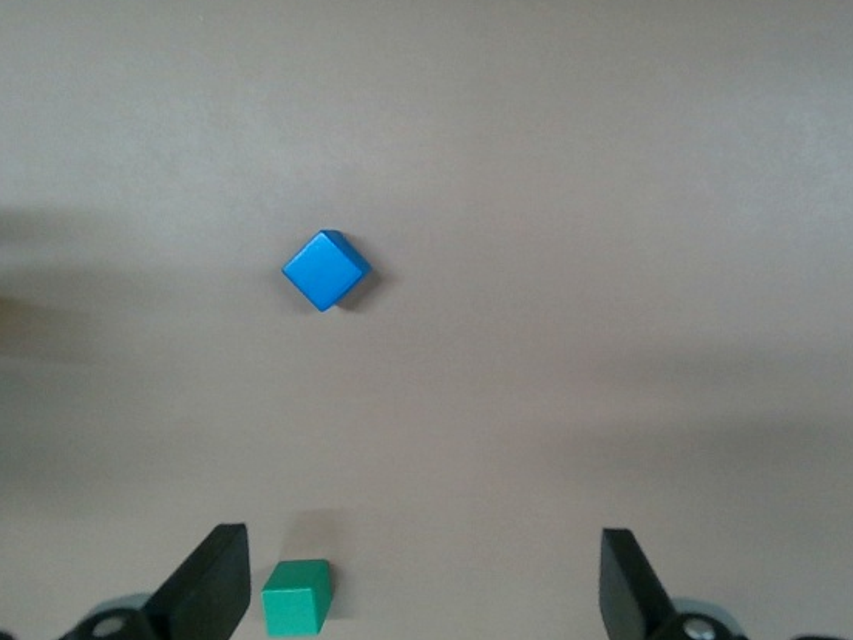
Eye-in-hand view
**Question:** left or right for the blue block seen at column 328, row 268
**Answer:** Left

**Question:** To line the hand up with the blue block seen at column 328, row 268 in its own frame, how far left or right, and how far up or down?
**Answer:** 103 mm to the left and 68 mm up

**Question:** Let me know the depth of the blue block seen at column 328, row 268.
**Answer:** ~491 mm

